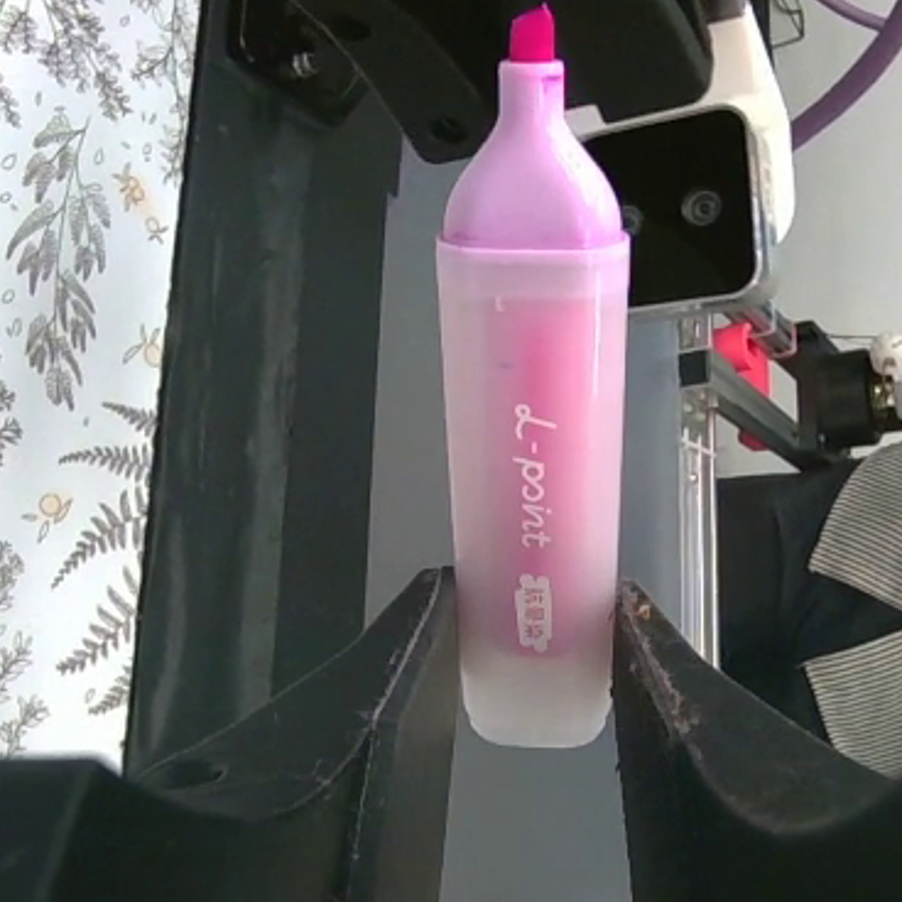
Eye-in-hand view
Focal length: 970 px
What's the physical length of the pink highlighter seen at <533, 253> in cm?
~10.1 cm
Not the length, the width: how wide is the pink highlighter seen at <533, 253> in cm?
~2.3 cm
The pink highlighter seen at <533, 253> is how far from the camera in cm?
~11.0 cm
